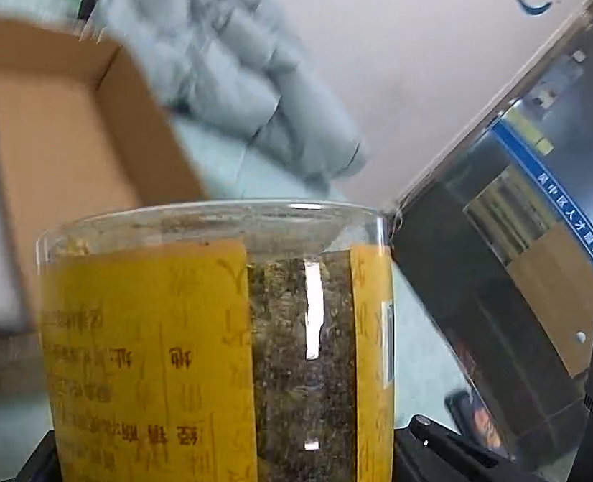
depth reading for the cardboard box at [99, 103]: 43.4 centimetres.
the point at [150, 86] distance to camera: 38.2 centimetres.
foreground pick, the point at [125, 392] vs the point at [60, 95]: The point at [125, 392].
